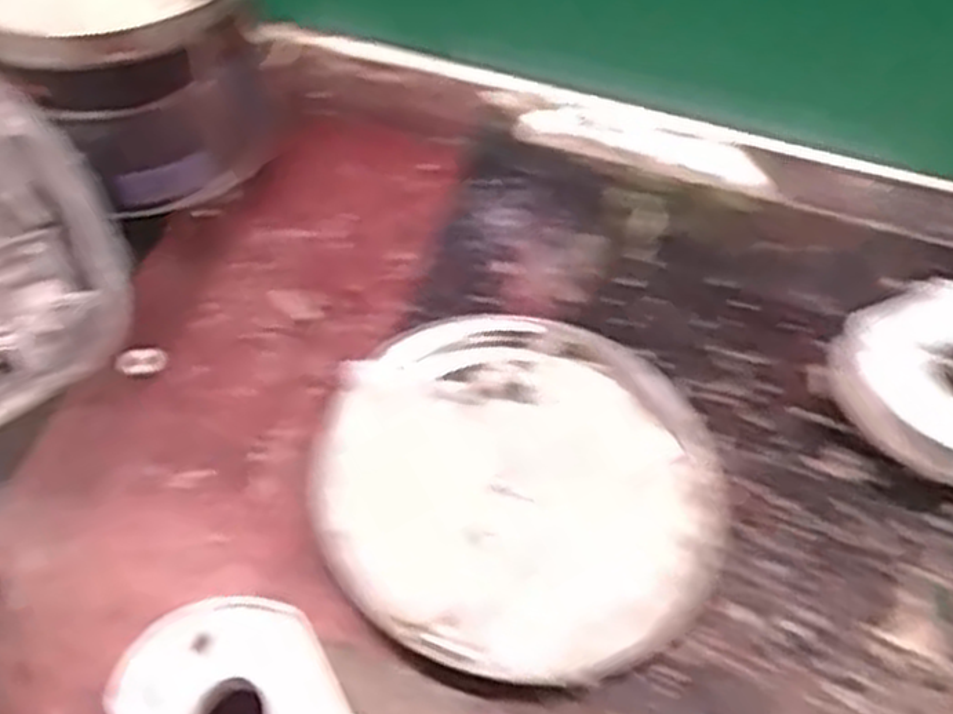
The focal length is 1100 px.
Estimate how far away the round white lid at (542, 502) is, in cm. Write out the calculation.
Edges: (308, 502), (727, 502)
True span ≈ 14.1 cm
Span in the image = 727 - 308 = 419 px
Depth = focal length × true span / span in the image = 1100 × 14.1 / 419 = 37.0 cm
